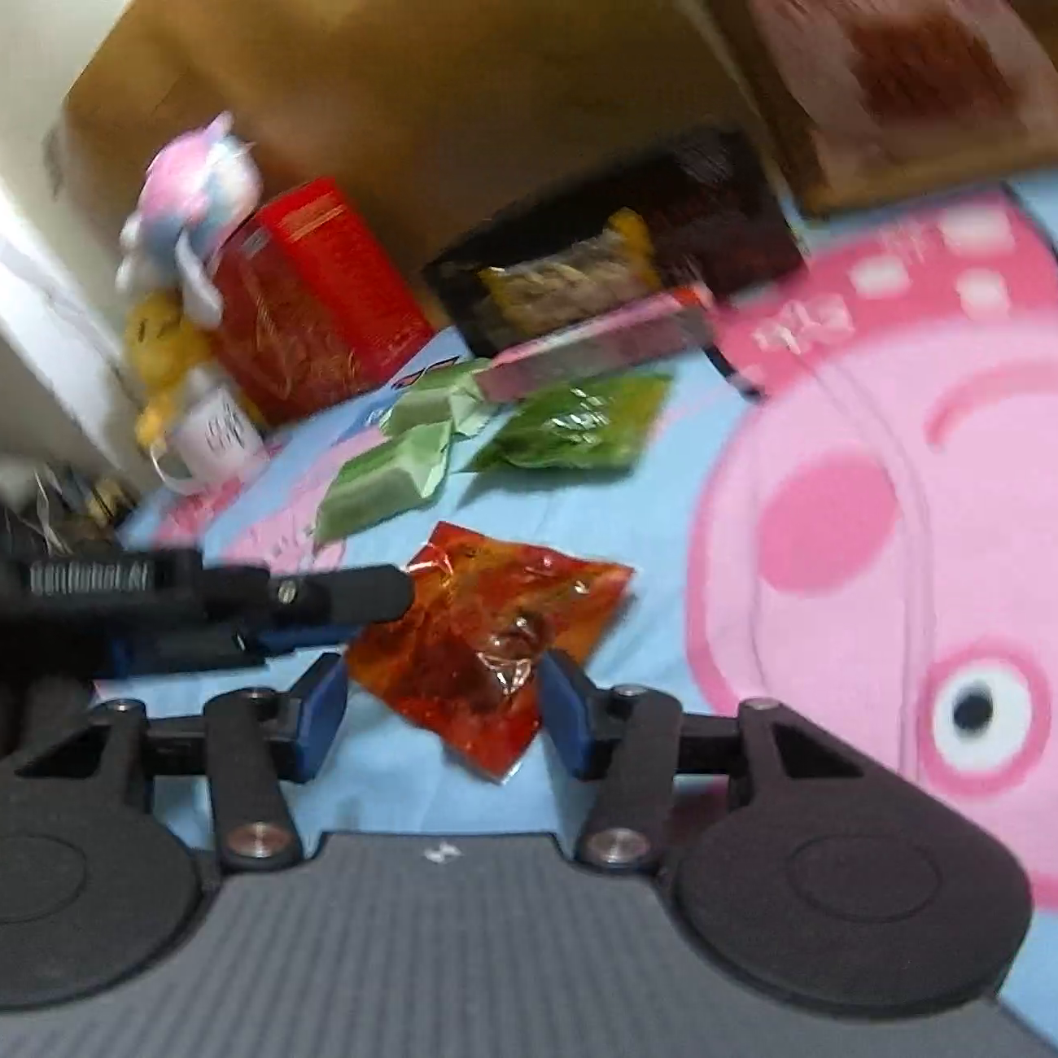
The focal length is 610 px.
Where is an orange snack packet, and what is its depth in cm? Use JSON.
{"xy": [454, 666], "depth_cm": 16.3}
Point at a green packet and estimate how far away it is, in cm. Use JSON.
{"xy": [391, 479], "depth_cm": 29.5}
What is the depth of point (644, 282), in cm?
26.8
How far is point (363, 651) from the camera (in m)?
0.206
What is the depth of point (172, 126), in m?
0.537
